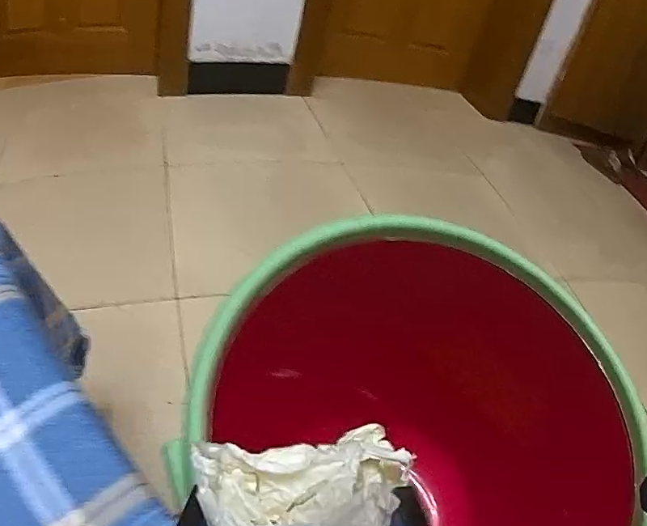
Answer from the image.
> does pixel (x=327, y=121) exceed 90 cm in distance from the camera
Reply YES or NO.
YES
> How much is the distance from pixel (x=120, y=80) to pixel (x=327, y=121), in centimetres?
I get 78.3 cm.
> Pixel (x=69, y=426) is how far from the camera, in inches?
About 5.8 in.
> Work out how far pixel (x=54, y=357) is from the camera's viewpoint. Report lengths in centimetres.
Approximately 17.1 cm.
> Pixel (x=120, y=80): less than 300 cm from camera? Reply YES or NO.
YES
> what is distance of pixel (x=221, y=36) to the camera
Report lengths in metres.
Approximately 1.520 m.
